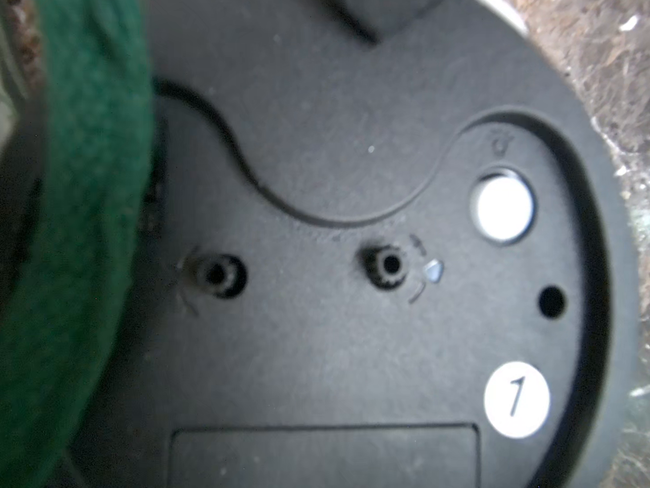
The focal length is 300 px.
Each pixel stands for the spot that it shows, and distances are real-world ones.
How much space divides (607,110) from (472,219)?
118 millimetres

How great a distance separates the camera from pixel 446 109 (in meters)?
0.061

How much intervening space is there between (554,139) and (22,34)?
156 millimetres

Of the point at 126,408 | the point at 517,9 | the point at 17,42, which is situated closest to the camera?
the point at 126,408

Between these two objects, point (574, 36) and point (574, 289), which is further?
point (574, 36)

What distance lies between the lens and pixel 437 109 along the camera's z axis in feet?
0.201

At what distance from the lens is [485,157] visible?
2.51 inches

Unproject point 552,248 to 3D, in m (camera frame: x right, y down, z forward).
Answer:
(0.048, 0.001, 0.066)

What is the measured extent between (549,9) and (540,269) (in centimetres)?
12.2

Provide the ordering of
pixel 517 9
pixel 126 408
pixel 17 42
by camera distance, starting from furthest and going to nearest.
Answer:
pixel 517 9 → pixel 17 42 → pixel 126 408

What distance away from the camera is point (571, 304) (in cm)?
6.6

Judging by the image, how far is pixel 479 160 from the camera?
0.209 feet

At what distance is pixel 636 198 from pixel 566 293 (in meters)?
0.103

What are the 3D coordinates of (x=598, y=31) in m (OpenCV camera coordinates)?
(0.111, -0.081, 0.132)

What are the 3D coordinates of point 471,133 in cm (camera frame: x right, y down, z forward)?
(3.0, -2.1, 6.3)

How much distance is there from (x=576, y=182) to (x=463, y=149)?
0.026 metres

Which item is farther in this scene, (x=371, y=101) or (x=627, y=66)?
(x=627, y=66)

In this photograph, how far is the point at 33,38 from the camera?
0.308 ft

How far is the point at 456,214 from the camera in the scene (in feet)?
0.204

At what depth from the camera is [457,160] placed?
0.206 ft

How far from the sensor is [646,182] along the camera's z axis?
0.131 metres

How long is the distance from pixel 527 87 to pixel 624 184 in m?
0.104
